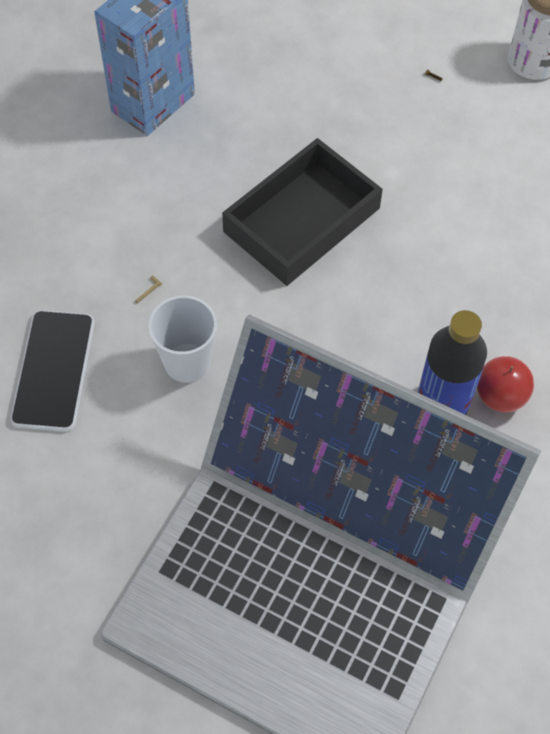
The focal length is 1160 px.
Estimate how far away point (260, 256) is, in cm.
132.8
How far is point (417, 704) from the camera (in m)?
1.09
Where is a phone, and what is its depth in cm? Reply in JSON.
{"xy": [52, 371], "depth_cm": 126.2}
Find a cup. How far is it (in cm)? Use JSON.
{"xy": [184, 334], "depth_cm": 127.1}
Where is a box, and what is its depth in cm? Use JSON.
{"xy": [146, 59], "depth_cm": 132.7}
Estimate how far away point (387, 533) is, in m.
1.15
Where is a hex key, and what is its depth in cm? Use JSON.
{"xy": [150, 289], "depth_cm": 131.8}
